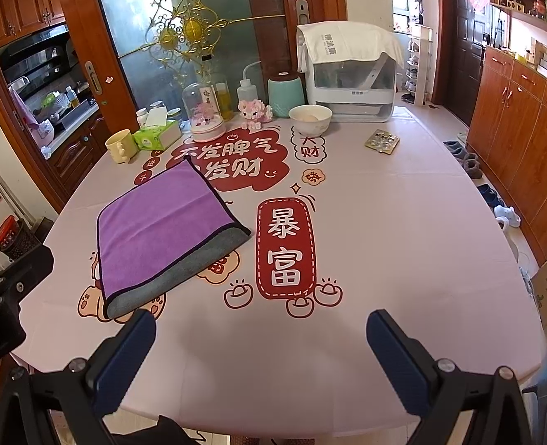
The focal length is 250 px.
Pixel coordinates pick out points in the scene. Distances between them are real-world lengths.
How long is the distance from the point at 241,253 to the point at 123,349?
349 millimetres

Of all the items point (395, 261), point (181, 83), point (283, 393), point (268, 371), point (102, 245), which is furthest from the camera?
point (181, 83)

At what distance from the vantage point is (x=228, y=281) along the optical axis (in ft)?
1.269

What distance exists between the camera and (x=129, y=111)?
2.671ft

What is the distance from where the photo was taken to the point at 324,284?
36.7 centimetres

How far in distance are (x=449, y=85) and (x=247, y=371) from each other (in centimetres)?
364.5

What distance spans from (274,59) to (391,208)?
0.627 meters

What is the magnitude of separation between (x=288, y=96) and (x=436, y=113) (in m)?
2.757

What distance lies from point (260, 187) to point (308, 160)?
0.465ft

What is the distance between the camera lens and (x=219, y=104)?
29.69 inches

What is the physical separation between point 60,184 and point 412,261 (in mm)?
1747

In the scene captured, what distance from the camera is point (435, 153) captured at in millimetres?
572

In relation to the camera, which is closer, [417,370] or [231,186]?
[417,370]

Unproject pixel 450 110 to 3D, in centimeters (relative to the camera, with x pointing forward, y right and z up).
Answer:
(244.2, 230.3, 147.9)

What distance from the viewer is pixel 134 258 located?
43.2 cm

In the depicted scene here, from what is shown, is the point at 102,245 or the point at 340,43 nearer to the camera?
the point at 102,245

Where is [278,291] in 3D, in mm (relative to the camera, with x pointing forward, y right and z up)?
(368, 7, -102)

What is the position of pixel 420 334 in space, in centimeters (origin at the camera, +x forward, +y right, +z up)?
(29.2, 21.4, -15.5)

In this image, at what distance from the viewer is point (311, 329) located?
322 millimetres

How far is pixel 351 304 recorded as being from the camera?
34.0cm

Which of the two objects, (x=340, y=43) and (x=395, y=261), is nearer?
(x=395, y=261)

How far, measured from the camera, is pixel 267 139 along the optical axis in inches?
26.32

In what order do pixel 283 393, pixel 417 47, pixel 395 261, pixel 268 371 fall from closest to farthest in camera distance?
pixel 283 393 → pixel 268 371 → pixel 395 261 → pixel 417 47
